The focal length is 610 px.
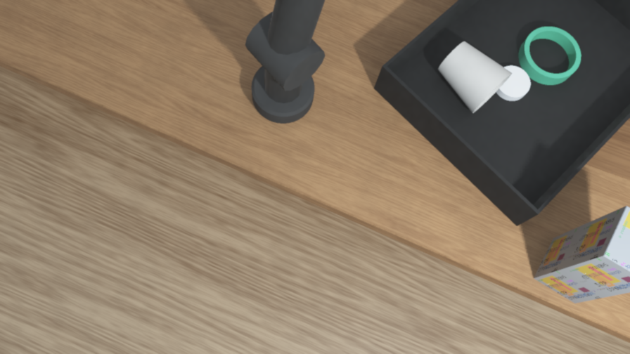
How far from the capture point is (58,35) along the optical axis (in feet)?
3.075

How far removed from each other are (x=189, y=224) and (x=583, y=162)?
94.1 cm

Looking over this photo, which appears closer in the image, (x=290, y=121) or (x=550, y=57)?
(x=290, y=121)

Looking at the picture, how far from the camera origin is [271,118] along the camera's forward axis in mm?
905

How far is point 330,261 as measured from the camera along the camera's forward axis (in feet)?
4.877

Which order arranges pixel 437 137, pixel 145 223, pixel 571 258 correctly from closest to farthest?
pixel 571 258
pixel 437 137
pixel 145 223

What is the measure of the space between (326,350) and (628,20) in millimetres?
926

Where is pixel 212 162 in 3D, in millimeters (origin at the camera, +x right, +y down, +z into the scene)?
(-259, -36, 1539)

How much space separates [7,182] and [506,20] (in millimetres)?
1202

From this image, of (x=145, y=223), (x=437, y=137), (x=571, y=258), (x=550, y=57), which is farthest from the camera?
(x=145, y=223)

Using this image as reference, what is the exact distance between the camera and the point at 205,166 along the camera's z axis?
1534 mm

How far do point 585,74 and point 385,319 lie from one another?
0.744 metres

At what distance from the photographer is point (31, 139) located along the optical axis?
1.522 metres

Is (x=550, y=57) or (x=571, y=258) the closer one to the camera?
(x=571, y=258)

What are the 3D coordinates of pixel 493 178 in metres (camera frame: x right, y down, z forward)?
(0.250, 0.001, 0.855)

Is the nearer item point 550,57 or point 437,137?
point 437,137

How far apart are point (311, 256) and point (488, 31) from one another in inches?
28.29

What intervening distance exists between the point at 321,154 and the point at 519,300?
0.832m

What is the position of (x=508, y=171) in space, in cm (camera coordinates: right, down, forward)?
(29.2, -0.9, 92.2)

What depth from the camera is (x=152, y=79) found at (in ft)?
3.042

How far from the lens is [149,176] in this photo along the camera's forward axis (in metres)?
1.516

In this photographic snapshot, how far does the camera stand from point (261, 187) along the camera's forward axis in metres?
1.529

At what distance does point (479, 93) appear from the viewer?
2.902 ft
